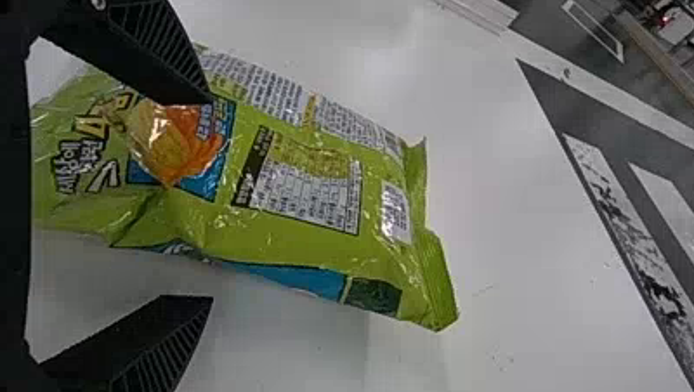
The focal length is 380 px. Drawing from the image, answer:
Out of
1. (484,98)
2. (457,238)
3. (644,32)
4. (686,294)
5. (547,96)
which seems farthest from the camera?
(644,32)

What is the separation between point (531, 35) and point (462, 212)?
4.011 metres

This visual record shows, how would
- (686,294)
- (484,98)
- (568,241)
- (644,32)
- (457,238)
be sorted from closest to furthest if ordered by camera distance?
1. (457,238)
2. (568,241)
3. (484,98)
4. (686,294)
5. (644,32)

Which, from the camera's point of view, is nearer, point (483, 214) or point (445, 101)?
point (483, 214)

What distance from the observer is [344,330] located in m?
0.218

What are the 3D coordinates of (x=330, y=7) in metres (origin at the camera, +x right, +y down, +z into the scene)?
(-0.020, -0.224, 0.447)

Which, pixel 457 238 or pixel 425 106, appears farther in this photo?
pixel 425 106

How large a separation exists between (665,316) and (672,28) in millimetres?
7400

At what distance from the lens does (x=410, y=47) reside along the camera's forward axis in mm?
478

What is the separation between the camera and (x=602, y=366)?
296mm

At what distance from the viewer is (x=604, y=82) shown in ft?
12.660

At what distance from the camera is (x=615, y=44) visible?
17.175ft

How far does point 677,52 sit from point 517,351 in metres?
8.528

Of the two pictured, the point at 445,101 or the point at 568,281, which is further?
the point at 445,101

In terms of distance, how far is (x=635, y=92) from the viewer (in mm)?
4225

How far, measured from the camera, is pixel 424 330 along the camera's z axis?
0.243 metres

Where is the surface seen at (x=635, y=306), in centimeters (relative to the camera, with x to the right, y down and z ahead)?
(28.3, 10.8, 36.5)

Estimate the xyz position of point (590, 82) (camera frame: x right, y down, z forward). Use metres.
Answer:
(2.364, -1.103, 3.635)

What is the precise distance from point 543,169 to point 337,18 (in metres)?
0.301

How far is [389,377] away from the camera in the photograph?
21.4 cm

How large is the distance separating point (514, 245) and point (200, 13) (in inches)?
13.76

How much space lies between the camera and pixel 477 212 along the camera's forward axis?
34.1 centimetres

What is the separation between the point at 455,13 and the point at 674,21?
872.6 centimetres
